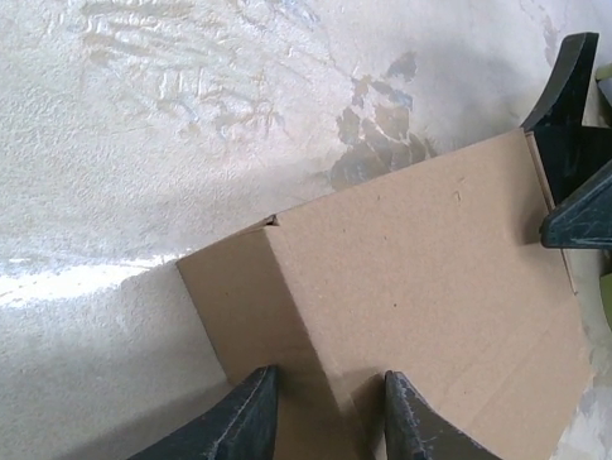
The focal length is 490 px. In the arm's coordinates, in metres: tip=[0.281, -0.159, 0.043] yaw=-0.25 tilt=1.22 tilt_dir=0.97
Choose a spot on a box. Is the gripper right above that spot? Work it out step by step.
Box: pixel (415, 271)
Spot straight below the gripper: (330, 381)
Error right in the picture ~ 0.026 m
Error up in the picture ~ 0.038 m
Picture right, in the arm's axes = (cos(yaw), sin(yaw)) = (cos(-0.25), sin(-0.25)) = (0.969, -0.247)
Picture up, in the arm's axes = (-sin(yaw), cos(yaw)) = (0.247, 0.969)
Move = error right * picture right + error up * picture up = 0.026 * (0.969, -0.247) + 0.038 * (0.247, 0.969) = (0.035, 0.030) m
Goal = tip + move = (0.281, -0.159) + (0.035, 0.030) = (0.316, -0.129) m
Length of the move = sqrt(0.035**2 + 0.030**2) = 0.046 m
Lined up (within 0.02 m)? 0.046 >= 0.02, so no
